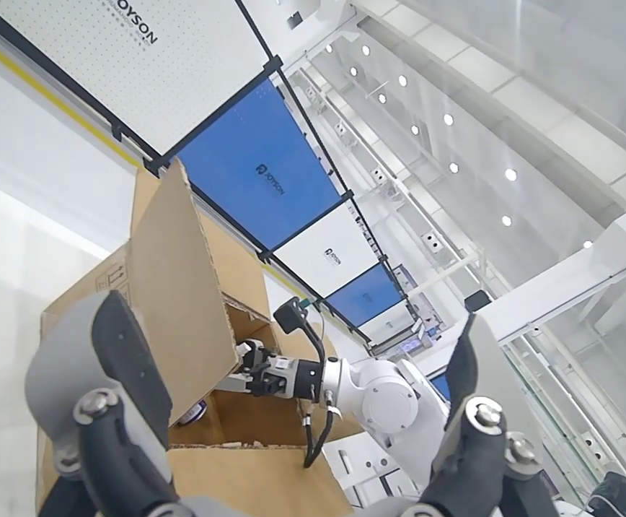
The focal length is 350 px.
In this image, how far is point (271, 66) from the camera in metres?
2.39

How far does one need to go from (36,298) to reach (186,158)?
241.6 centimetres

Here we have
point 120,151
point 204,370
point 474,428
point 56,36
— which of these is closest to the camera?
point 474,428

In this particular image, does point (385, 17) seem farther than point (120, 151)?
Yes

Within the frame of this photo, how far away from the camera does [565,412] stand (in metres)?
5.91

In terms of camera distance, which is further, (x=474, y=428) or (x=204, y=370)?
(x=204, y=370)

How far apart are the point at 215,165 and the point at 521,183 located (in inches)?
208.58

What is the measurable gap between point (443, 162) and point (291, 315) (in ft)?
25.14

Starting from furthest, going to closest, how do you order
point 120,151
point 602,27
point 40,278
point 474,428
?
point 602,27 > point 120,151 > point 40,278 > point 474,428

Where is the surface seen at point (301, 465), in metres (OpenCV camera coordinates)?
(-0.014, 0.254, 0.394)

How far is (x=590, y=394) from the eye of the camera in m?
5.85

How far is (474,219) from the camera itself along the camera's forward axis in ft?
22.59

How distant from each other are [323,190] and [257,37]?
1389 mm

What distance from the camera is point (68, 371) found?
74 millimetres

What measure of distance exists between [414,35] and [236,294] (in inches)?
284.20

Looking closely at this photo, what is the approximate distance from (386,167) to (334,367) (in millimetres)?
7429

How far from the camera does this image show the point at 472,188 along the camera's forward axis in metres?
7.00

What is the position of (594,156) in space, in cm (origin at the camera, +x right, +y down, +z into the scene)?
(377.7, -137.8, 476.3)

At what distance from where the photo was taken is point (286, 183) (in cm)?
312.3

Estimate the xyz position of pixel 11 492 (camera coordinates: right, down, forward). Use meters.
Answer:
(-0.272, 0.209, 0.260)

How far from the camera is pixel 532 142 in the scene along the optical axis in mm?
5532

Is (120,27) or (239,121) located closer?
(120,27)

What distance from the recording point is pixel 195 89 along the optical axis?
2.31 meters
